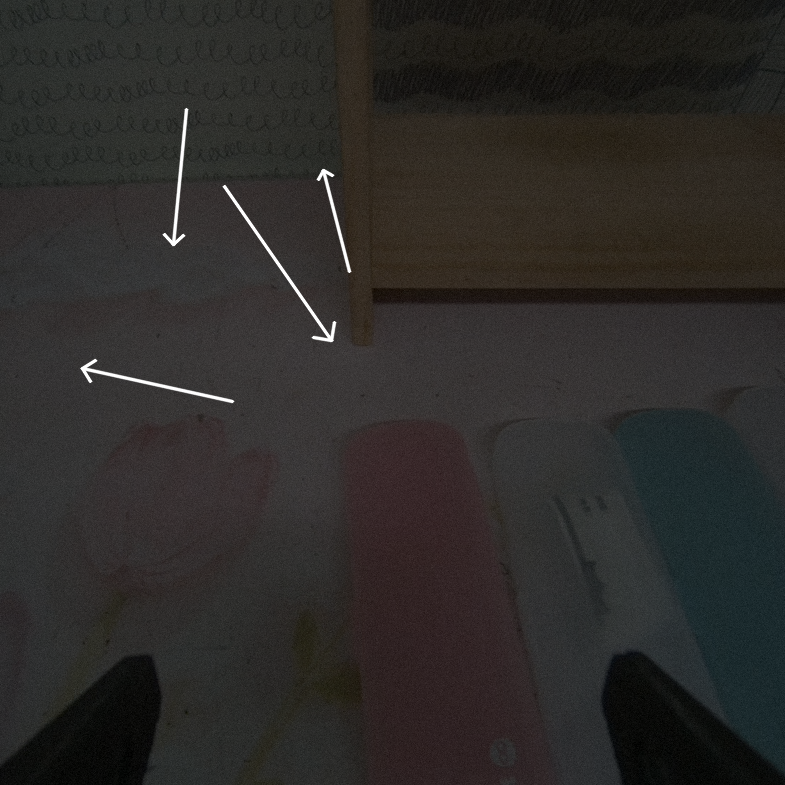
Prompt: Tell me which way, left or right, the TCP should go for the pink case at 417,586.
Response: right

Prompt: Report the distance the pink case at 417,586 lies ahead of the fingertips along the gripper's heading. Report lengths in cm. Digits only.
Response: 11.9

